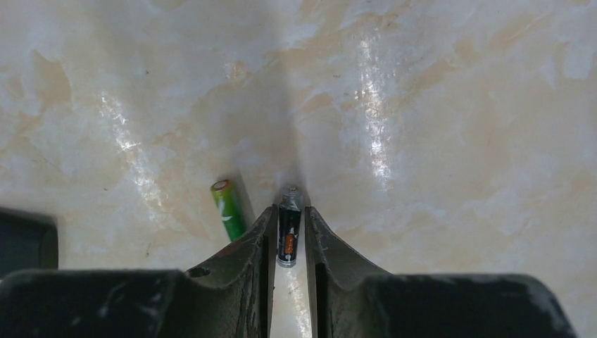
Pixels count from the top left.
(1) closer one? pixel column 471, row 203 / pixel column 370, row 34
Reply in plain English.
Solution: Depth-wise, of pixel column 471, row 203 and pixel column 370, row 34, the nearer is pixel column 370, row 34.
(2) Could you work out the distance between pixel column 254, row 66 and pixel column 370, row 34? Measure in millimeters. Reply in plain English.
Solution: Pixel column 254, row 66 and pixel column 370, row 34 are 49 mm apart.
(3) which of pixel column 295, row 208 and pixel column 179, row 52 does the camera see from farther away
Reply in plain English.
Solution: Between pixel column 179, row 52 and pixel column 295, row 208, the one that lies farther from the camera is pixel column 295, row 208.
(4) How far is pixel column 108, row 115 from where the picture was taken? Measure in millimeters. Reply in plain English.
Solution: Seen from the camera, pixel column 108, row 115 lies at a depth of 132 mm.
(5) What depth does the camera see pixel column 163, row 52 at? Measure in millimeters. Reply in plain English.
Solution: From the look of it, pixel column 163, row 52 is 123 mm from the camera.
